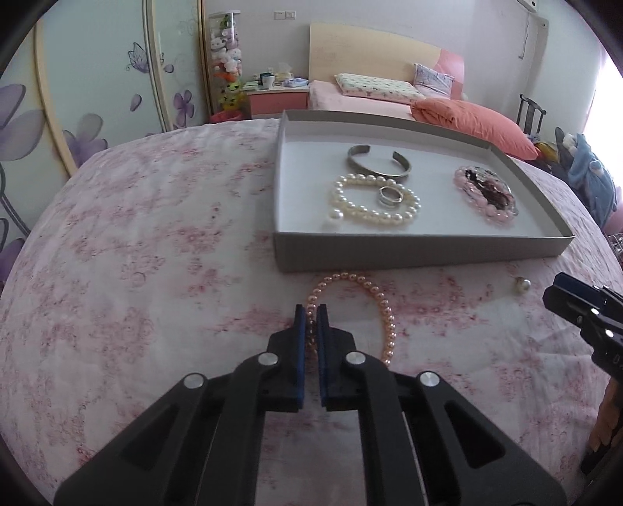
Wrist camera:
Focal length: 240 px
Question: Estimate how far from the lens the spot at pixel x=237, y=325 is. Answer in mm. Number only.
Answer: 124

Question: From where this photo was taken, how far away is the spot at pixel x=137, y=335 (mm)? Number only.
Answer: 112

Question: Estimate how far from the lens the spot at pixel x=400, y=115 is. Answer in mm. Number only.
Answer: 1220

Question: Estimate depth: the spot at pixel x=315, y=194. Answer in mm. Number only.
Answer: 195

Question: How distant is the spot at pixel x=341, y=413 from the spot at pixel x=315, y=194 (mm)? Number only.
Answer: 160

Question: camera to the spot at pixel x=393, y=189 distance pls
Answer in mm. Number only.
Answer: 197

